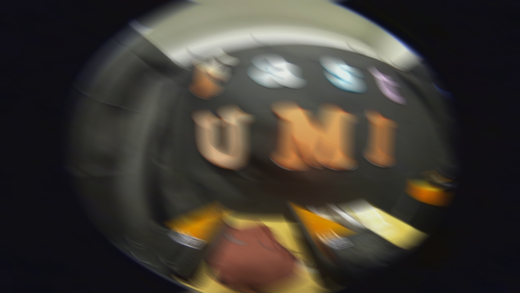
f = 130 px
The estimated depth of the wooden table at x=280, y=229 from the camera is 59.1 cm.
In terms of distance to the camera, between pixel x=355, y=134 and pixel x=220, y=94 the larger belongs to pixel x=220, y=94.
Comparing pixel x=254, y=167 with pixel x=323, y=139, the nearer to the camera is pixel x=323, y=139.
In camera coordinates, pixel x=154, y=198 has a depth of 55.3 cm.
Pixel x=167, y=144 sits 69.1 cm from the camera.
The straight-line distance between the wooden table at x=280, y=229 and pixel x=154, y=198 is 78.6 cm.
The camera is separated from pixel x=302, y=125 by 59.5 cm.
